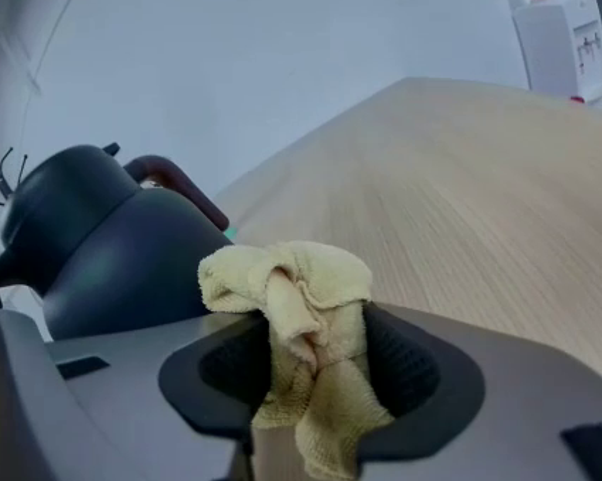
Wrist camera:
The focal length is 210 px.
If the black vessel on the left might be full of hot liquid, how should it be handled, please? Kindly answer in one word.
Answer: Carefully
Distance from camera to the cloth at (296,313): does it exceed 40 mm? True or false?
Answer: True
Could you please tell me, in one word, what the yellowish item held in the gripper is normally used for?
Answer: Wiping
Let me know the depth of the spot at (333,89). Report lengths in mm.
Answer: 731 mm
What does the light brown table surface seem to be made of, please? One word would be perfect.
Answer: Wood
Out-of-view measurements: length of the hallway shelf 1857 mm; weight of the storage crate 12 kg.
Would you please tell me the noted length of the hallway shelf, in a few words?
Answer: 1857 mm
Estimate how far from the lens the spot at (242,159) is. Report lengths in mm.
Answer: 972 mm
